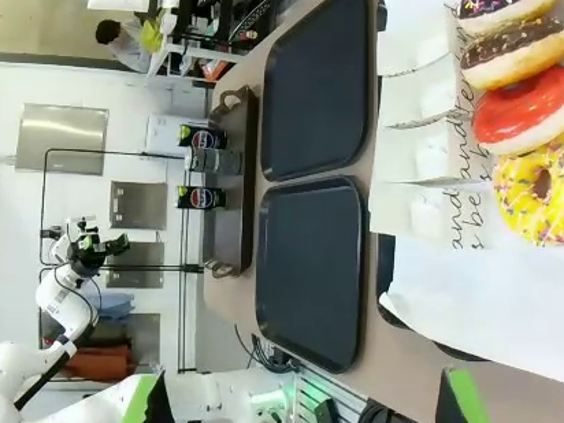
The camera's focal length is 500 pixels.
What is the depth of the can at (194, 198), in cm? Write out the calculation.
Physical size ≈ 10.8 cm
Edges: (177, 198), (225, 198)
Size in the image = 225 − 177 = 48 px
Depth = focal length × physical size / size in the image = 500 × 10.8 / 48 = 112.5 cm
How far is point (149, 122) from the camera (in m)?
4.074
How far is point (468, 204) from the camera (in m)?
0.423
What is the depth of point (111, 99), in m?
3.945
